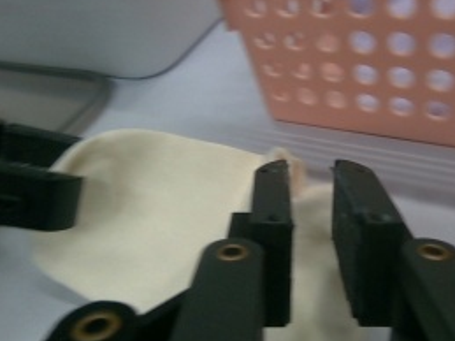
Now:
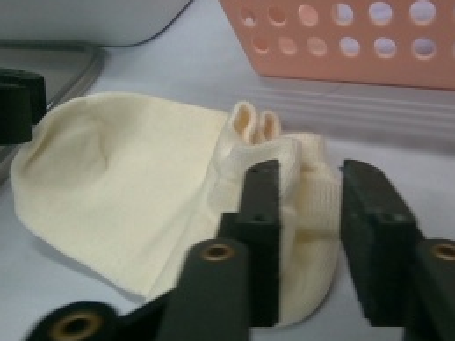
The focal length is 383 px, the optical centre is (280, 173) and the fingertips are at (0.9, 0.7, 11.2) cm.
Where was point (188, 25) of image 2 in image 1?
[199, 63]
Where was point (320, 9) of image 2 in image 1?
[342, 67]
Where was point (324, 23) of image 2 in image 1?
[344, 80]
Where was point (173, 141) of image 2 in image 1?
[192, 180]
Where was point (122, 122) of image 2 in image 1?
[136, 158]
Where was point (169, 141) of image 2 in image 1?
[188, 180]
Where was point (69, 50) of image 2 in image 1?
[75, 78]
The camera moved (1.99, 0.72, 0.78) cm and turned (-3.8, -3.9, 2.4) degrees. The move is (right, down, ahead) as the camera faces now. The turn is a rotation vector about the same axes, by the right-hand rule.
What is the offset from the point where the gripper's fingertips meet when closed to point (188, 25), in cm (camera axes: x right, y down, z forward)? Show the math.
Same point in image 1: (199, 63)
Lens distortion: small
Without the rotation = (199, 63) rotated by (3.8, 3.9, -2.4) degrees = (219, 40)
Disparity in x = 219 - 188 = 31 px
Pixels from centre = 219 - 280 = -61 px
Depth = (focal length × move right - pixels from centre × move ahead) / disparity = (383 × 1.99 - (-61) × 0.78) / 31 = (762.17 - (-47.58)) / 31 = 809.75 / 31 = 26.1 cm
Right of the camera = (x - centre x) × depth / focal length = (188 - 280) × 26.1 / 383 = -6.3 cm
Down from the camera = (y - centre y) × depth / focal length = (25 - 173) × 26.1 / 383 = -10.1 cm
From the fingertips = (right, down, depth) - fingertips = (-6.3, -10.1, 26.1) - (0.9, 0.7, 11.2) = (-7.2, -10.8, 14.9) cm
Is that point where the fingertips would close? no
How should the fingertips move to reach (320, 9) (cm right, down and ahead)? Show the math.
Same point in image 1: (342, 67)
Lens distortion: small
Without the rotation = (342, 67) rotated by (3.8, 3.9, -2.4) degrees = (366, 34)
Disparity in x = 366 - 320 = 46 px
Pixels from centre = 366 - 280 = 86 px
Depth = (focal length × move right - pixels from centre × move ahead) / disparity = (383 × 1.99 - 86 × 0.78) / 46 = (762.17 - 67.08) / 46 = 695.09 / 46 = 15.1 cm
Right of the camera = (x - centre x) × depth / focal length = (320 - 280) × 15.1 / 383 = 1.6 cm
Down from the camera = (y - centre y) × depth / focal length = (9 - 173) × 15.1 / 383 = -6.5 cm
From the fingertips = (right, down, depth) - fingertips = (1.6, -6.5, 15.1) - (0.9, 0.7, 11.2) = (0.7, -7.2, 3.9) cm
Is that point where the fingertips would close? no
